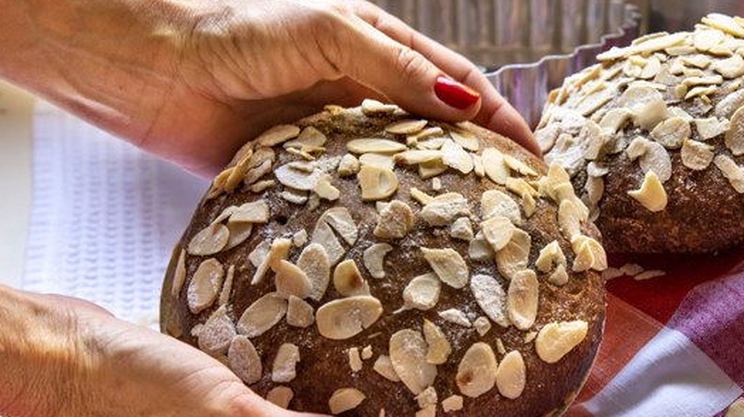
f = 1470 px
### How much distance separates the camera from the round bread loaf at (396, 284)? Answer in a sentence.
It's roughly 54.0 cm from the lens.

### How far off is the metal baking pan at (520, 33) from whoever took this picture? Tell me briefly.
103.5 cm or so.

